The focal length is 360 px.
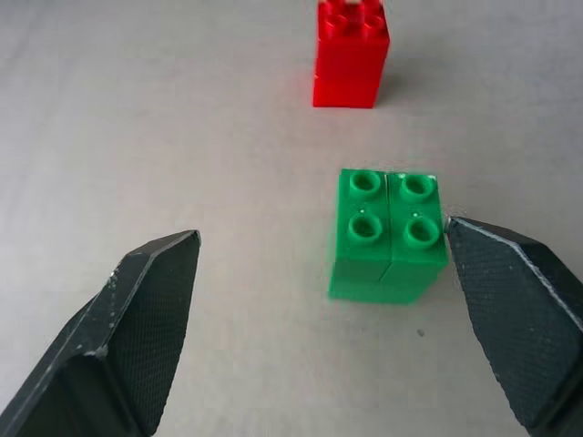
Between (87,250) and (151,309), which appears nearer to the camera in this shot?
(151,309)

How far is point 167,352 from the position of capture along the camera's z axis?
7.5cm

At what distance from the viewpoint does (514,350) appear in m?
0.072

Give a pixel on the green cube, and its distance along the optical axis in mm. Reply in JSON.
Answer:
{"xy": [387, 237], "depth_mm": 102}

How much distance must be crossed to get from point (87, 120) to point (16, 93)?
0.043 metres

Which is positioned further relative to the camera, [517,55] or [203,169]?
[517,55]

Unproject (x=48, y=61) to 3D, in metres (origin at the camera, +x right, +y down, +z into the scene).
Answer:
(-0.125, -0.082, 0.182)

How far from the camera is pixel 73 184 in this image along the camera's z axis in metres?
0.146

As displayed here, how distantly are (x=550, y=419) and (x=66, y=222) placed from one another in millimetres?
156

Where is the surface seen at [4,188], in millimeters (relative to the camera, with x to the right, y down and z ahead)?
(-118, -12, 144)

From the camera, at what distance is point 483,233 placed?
0.084 m

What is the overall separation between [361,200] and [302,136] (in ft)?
0.206

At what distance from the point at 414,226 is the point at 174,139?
0.109 m

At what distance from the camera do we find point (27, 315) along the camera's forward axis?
11.9 centimetres

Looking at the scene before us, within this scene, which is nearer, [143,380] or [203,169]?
[143,380]

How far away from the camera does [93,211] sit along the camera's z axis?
0.456ft

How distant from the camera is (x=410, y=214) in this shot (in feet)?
0.342

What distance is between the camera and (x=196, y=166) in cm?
15.0

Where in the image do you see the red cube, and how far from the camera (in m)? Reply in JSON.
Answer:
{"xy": [351, 59], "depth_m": 0.156}
